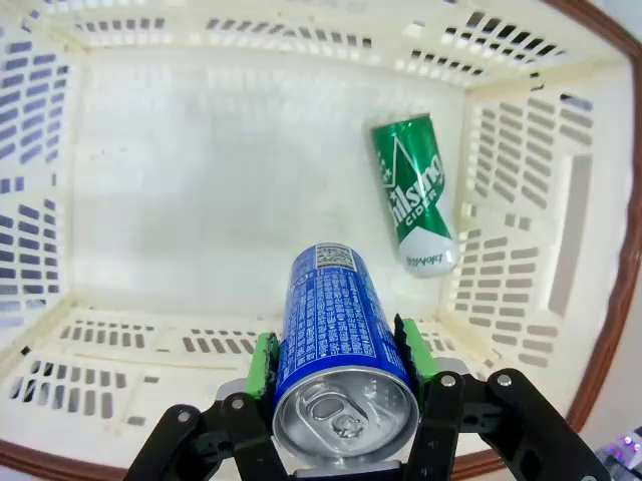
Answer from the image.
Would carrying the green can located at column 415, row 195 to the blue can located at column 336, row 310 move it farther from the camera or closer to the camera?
Closer
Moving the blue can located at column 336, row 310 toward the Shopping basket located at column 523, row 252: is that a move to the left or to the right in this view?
Right
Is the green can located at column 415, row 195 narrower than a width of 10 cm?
Yes
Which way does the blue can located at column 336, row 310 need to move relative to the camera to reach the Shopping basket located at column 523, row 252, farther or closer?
Farther
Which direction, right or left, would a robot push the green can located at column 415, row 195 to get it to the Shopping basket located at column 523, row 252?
Right
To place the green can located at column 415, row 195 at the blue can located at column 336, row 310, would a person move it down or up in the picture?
Down
